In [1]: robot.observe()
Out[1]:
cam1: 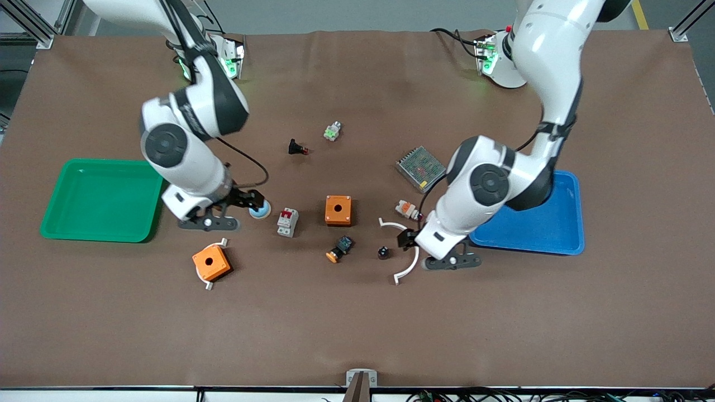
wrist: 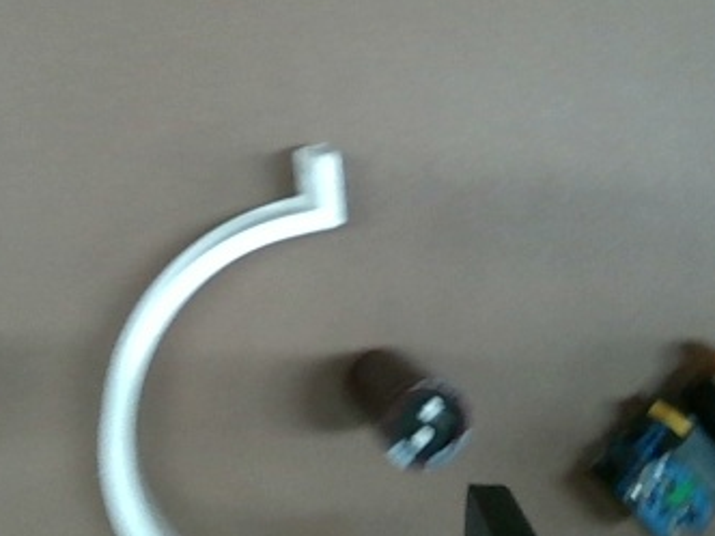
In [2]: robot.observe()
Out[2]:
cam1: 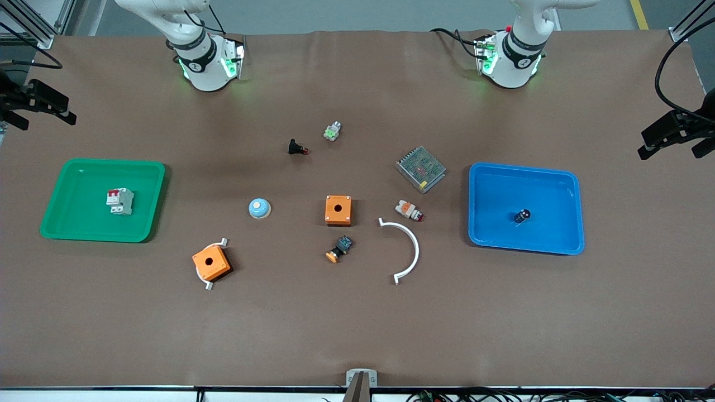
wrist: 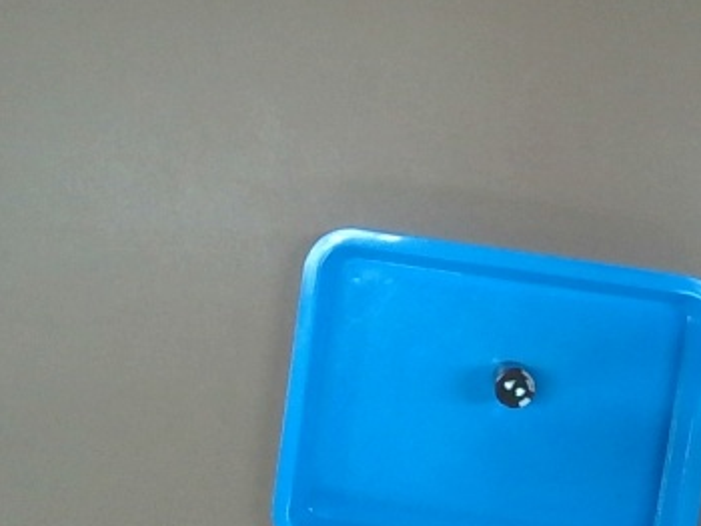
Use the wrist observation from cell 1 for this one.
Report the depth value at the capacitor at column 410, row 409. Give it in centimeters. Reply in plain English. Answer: 27.1 centimetres, roughly.
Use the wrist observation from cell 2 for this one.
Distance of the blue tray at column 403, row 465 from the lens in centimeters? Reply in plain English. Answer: It's about 63.0 centimetres away.
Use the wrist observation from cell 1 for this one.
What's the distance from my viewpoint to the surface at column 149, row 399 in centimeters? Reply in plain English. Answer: I'd say 29.4 centimetres.
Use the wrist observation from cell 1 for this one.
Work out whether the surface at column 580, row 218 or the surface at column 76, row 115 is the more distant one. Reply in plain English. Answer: I think the surface at column 580, row 218.
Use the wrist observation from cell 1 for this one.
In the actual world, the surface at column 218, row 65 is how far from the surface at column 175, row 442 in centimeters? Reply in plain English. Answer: The distance is about 13.5 centimetres.
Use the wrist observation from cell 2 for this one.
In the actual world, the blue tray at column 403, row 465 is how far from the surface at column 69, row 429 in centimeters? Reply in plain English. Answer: I'd say 27.9 centimetres.
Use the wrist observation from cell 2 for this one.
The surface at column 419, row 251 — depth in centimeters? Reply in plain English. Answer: 59.8 centimetres or so.
